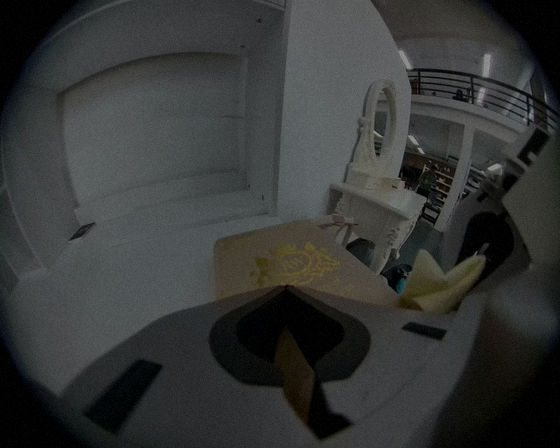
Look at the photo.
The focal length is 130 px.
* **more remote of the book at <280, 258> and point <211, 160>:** point <211, 160>
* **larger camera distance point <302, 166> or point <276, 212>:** point <302, 166>
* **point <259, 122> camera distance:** 29.1 cm
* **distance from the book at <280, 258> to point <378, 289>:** 12.2 cm
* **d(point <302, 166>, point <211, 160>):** 40.5 cm
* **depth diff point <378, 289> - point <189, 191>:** -26.3 cm
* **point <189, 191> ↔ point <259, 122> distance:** 31.3 cm
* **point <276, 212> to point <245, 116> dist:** 35.4 cm
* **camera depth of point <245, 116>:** 36.9 cm
